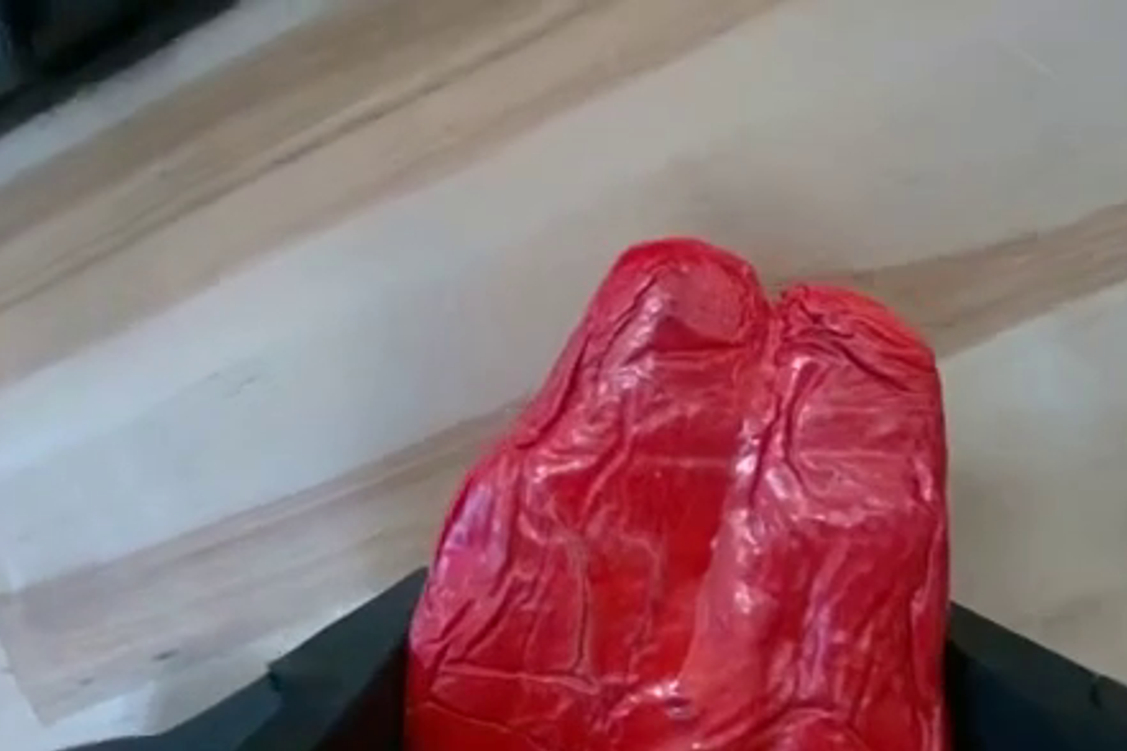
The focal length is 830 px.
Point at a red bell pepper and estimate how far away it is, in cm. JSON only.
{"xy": [704, 588], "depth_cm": 8.0}
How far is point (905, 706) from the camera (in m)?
0.076
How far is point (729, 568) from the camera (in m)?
0.080
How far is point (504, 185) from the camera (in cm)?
12.7
